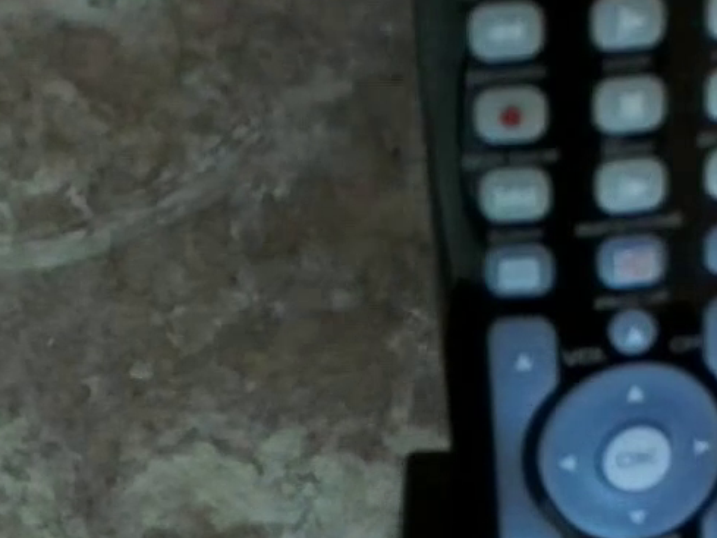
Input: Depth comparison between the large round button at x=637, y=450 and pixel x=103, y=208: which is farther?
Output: Pixel x=103, y=208.
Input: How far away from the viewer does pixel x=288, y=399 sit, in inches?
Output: Roughly 7.3 inches.
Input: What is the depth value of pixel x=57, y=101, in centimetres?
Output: Roughly 17.9 centimetres.
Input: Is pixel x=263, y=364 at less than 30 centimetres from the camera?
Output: Yes.
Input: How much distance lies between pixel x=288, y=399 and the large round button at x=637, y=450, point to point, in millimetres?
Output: Roughly 69 millimetres.
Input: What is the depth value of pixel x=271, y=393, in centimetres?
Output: Roughly 18.6 centimetres.
